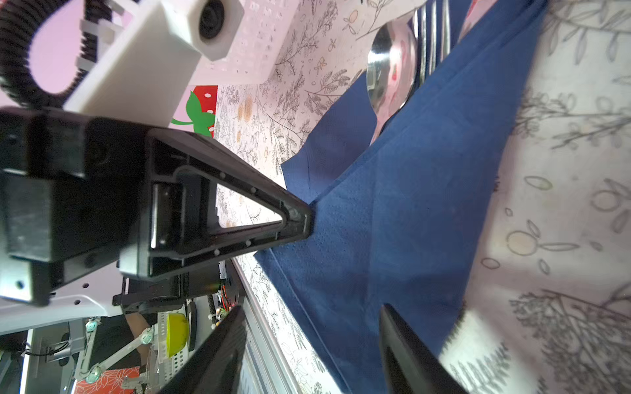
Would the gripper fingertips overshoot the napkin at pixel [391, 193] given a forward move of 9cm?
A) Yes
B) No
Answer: A
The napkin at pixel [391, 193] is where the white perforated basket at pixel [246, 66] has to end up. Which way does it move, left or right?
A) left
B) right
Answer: B
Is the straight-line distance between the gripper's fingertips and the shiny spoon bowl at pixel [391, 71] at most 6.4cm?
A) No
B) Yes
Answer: A
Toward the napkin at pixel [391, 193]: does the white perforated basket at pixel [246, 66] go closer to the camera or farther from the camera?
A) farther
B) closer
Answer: B
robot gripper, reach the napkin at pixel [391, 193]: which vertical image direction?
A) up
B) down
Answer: A
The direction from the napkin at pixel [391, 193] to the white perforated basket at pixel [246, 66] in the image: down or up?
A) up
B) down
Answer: A
